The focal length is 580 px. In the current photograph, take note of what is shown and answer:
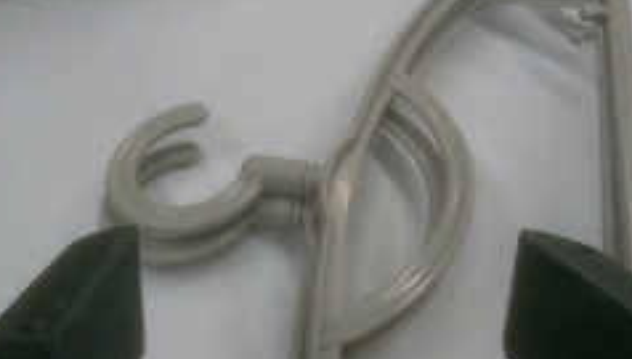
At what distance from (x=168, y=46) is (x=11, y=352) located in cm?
24.6

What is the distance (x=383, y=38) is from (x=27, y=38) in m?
0.182

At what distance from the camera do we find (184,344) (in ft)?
0.630

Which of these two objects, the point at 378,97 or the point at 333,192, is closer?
the point at 333,192

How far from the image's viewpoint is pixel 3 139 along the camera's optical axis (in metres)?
0.249

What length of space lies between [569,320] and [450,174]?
0.126m

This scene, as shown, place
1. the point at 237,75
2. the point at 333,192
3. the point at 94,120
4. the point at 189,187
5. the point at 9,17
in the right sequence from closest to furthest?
the point at 333,192 < the point at 189,187 < the point at 94,120 < the point at 237,75 < the point at 9,17

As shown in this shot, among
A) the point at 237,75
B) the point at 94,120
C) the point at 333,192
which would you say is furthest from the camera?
the point at 237,75

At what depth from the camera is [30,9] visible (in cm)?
30.7

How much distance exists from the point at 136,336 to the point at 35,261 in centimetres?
14.0

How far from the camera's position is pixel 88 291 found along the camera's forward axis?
76 mm

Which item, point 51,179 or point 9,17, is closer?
point 51,179

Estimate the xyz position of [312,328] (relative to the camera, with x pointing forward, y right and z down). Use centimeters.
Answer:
(18.1, -0.2, 4.7)

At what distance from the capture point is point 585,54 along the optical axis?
0.292 meters

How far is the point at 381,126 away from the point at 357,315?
0.302 feet

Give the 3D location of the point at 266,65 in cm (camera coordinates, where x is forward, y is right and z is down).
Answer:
(28.3, -2.4, -5.5)

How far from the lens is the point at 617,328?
0.258 ft

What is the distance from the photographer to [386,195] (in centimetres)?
23.5

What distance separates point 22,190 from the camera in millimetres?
232

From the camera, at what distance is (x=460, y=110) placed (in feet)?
0.874

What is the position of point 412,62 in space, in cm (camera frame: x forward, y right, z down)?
(26.9, 4.3, -5.2)

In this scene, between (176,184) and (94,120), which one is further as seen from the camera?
(94,120)

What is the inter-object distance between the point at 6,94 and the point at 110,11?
0.239 ft
